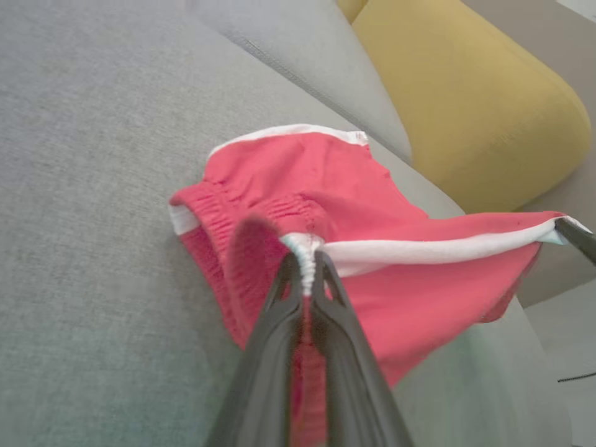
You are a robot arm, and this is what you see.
**Does the camera see the surface at (166,131) from a shorter distance than the surface at (257,41)? Yes or no?**
Yes

**Does the camera see the surface at (334,49) from a shorter distance than the surface at (160,372)? Yes or no?**
No

**Does the camera see the surface at (178,261) from a shorter distance than the surface at (454,53)? Yes or no?**
Yes

**What's the spatial distance between the surface at (334,49) and the surface at (454,53)? Use inches. Roughly is fine.**
~14 inches

**How far off is the surface at (120,54) from whoever took this picture? Use inches. Roughly is fine.**
~8 inches

